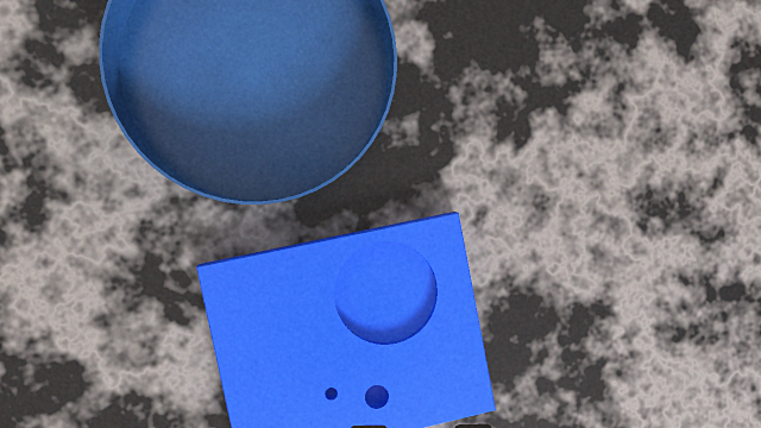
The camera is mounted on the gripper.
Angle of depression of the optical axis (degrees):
83°
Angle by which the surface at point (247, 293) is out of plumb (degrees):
90°
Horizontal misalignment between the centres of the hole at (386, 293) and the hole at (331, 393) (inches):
2 inches
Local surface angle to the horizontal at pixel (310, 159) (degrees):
0°
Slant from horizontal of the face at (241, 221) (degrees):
0°
